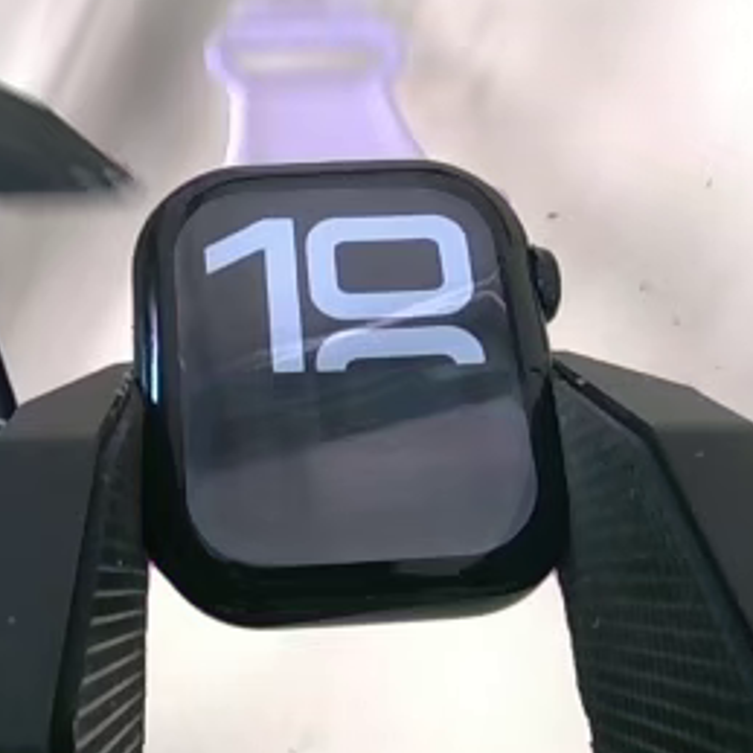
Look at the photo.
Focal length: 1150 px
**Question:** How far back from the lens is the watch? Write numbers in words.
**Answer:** four inches

